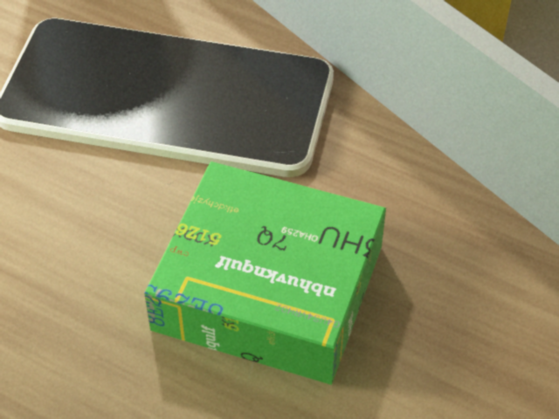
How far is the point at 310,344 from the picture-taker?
1.510 ft

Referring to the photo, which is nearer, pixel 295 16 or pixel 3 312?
pixel 3 312

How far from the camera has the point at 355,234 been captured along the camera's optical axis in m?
0.491

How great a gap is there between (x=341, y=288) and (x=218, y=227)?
6.0 cm

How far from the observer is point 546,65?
59.2cm

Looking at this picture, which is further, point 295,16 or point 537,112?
point 295,16

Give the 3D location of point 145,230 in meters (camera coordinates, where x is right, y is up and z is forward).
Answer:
(-0.061, -0.009, 0.530)

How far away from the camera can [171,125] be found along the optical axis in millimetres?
559

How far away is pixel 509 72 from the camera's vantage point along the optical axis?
48.8 cm

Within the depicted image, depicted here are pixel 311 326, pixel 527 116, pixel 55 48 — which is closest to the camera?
pixel 311 326

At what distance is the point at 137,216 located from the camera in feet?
1.755

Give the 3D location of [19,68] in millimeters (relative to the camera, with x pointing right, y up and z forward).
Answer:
(-130, 71, 583)

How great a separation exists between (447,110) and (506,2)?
80 millimetres

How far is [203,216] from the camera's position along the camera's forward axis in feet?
1.631

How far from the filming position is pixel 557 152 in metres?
0.491

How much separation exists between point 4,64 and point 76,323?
16.6 centimetres

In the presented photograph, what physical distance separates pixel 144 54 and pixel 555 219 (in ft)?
0.724

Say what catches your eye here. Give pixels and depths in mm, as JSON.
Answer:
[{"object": "box", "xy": [266, 271], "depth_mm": 479}]
